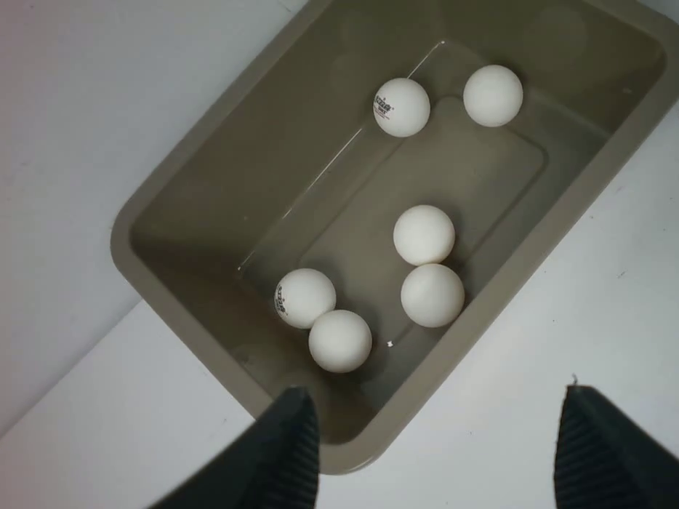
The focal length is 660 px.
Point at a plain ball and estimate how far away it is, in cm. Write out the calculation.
Position in the image: (433, 288)
Edges: (400, 295), (464, 295)
Apparent size = 464 - 400 = 64 px
Actual size ≈ 4.0 cm
Depth = focal length × actual size / apparent size = 660 × 4.0 / 64 = 41.2 cm
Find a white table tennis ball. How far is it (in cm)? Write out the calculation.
Position in the image: (494, 86)
Edges: (471, 117), (514, 74)
Apparent size = √((514 - 471)² + (117 - 74)²) = 61 px
Actual size ≈ 4.1 cm
Depth = focal length × actual size / apparent size = 660 × 4.1 / 61 = 44.4 cm
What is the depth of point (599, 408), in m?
0.105
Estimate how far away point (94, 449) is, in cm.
47.8
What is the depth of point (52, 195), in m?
0.374
